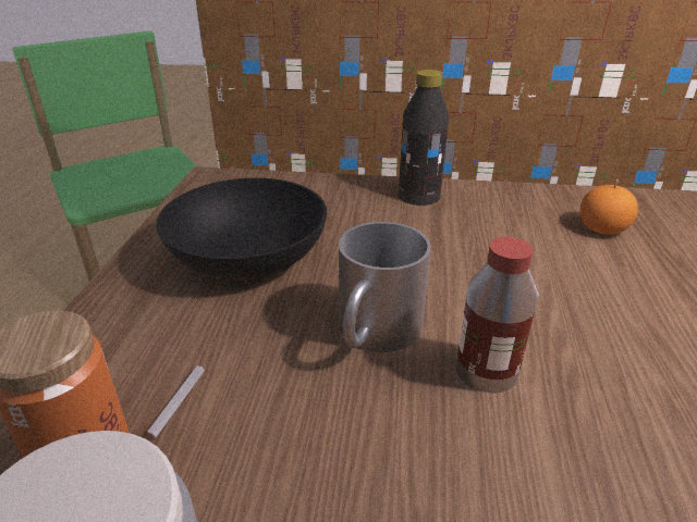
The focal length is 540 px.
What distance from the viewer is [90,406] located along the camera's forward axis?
0.333 meters

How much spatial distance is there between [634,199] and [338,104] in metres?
0.460

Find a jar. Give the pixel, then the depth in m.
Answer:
(50, 380), 0.307 m

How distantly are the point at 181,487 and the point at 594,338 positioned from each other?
0.398 m

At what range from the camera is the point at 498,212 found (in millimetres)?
695

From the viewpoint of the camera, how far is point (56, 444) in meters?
0.221

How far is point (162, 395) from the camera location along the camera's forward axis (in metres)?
0.431

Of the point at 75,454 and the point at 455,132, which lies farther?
the point at 455,132

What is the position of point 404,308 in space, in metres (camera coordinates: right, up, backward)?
(0.047, -0.040, -0.454)

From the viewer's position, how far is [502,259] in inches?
15.11

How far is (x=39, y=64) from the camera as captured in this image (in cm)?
159.0

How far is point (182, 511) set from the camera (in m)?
0.210

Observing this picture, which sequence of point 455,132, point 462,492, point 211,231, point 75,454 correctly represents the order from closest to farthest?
1. point 75,454
2. point 462,492
3. point 211,231
4. point 455,132

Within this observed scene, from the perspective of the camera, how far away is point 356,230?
48.5 cm

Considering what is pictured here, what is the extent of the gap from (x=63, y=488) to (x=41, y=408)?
5.04 inches

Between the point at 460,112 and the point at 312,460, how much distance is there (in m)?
0.639

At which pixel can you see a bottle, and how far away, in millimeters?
[424,141], 663 millimeters

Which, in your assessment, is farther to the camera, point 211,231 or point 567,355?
point 211,231

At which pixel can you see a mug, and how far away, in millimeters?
(382, 288), 439 millimeters

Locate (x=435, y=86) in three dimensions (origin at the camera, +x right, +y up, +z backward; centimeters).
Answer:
(10.2, 20.7, -64.1)
